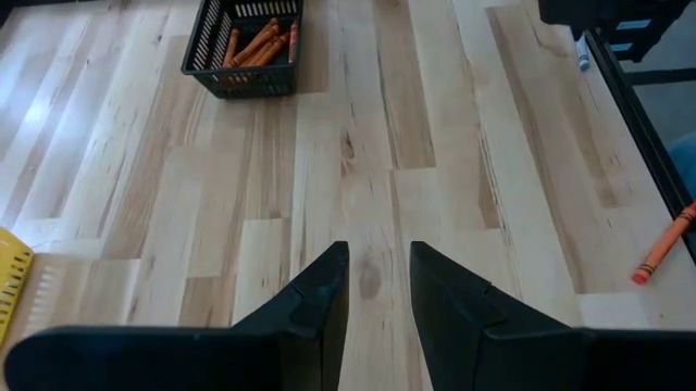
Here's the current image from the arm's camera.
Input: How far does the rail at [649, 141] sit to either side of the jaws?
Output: Close to 10.4 inches right.
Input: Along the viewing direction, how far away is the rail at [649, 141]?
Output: Looks like 12.6 inches.
